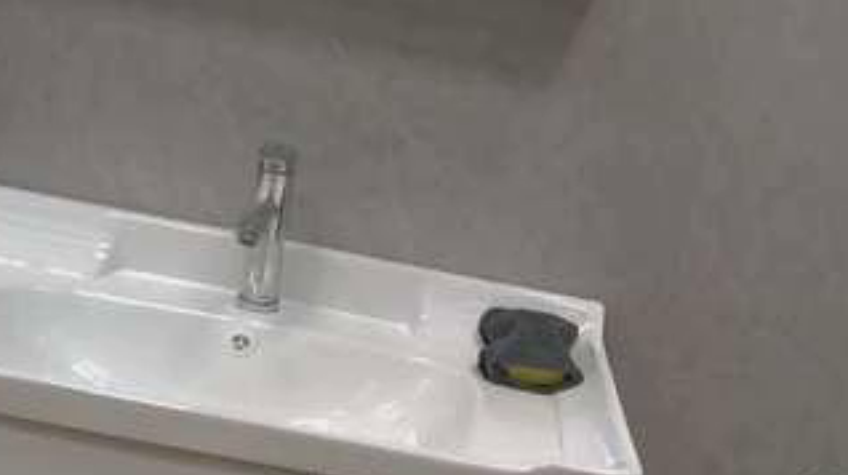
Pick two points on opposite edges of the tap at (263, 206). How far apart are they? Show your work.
Actual size ≈ 18.9 cm
Edges: (251, 310), (271, 143)
Size in pixels = √((271 - 251)² + (310 - 143)²) = 168 px
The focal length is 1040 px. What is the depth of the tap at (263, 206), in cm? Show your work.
Distance = focal length × actual size / size in pixels = 1040 × 18.9 / 168 = 117.0 cm
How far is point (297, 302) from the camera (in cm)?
120.2
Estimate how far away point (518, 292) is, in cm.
122.3
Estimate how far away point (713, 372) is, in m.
1.25
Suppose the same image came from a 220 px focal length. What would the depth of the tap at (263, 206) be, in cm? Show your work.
Distance = focal length × actual size / size in pixels = 220 × 18.9 / 168 = 24.8 cm
